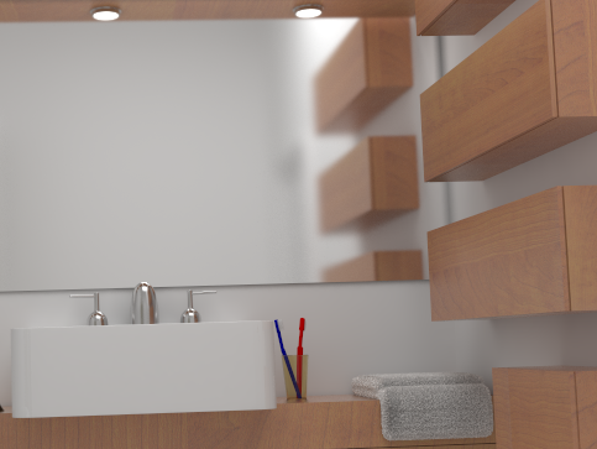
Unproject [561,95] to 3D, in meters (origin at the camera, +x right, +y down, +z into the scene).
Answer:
(0.51, -0.25, 2.24)

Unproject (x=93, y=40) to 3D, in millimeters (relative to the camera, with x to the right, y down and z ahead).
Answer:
(-615, -554, 3257)

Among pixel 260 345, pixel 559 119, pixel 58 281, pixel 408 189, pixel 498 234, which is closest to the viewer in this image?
pixel 559 119

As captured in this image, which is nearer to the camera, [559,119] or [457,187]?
[559,119]

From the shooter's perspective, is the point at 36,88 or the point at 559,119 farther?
the point at 36,88

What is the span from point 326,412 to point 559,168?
2.83 ft

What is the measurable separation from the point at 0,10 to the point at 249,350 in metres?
1.33

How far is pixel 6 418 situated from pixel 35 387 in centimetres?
22

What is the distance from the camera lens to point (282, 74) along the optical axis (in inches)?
132

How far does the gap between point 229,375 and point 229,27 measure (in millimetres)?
1167

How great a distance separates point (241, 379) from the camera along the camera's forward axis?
2.69 meters

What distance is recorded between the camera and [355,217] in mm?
3340

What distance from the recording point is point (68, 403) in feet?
8.55

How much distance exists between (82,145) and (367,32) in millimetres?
938

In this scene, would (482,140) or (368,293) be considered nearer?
(482,140)

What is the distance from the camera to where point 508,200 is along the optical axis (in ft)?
9.58

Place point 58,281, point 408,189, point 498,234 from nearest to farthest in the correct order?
point 498,234 → point 58,281 → point 408,189

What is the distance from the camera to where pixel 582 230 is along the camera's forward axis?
2220 millimetres

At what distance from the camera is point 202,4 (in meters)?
3.33

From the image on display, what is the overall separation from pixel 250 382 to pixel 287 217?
74cm

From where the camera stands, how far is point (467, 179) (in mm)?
3071

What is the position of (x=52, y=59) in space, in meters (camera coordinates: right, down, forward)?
(-0.73, -0.49, 3.23)

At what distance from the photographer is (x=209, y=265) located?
325 cm
